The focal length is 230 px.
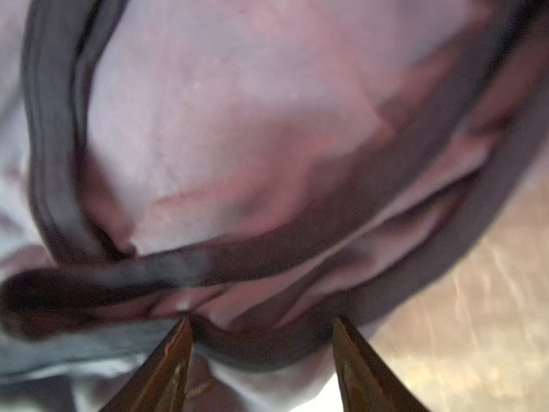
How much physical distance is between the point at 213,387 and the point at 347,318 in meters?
0.06

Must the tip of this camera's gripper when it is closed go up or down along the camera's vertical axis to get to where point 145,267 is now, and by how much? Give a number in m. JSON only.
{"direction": "up", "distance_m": 0.025}

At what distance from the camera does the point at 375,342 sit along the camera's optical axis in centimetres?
10.6

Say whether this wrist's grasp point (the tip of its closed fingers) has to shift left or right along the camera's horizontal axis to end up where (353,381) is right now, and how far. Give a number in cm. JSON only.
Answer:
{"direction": "right", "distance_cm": 3.3}

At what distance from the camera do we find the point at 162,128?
0.10m

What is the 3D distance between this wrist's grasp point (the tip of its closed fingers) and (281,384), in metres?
0.02

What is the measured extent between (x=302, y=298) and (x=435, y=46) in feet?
0.36

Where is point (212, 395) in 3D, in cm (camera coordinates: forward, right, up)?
(9.8, -2.7, -7.5)

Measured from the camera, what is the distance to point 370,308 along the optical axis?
0.316ft

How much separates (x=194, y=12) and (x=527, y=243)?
0.17 metres

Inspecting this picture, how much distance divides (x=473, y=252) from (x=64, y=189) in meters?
0.18

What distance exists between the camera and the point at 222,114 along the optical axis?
0.316 feet

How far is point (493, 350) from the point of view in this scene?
10.7 centimetres

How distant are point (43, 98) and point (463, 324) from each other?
20.4 centimetres

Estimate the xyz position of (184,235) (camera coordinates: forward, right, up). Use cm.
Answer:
(9.6, -3.9, -1.2)

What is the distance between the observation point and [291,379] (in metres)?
0.10

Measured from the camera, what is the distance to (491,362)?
0.352 feet

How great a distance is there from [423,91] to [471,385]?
12.0 centimetres

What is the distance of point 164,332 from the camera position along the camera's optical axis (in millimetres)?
91

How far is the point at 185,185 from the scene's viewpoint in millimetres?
96

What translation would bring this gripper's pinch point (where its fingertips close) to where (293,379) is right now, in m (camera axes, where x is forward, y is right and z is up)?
(0.002, 0.015, -0.018)

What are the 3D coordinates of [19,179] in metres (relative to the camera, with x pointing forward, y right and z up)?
(0.094, -0.112, 0.011)
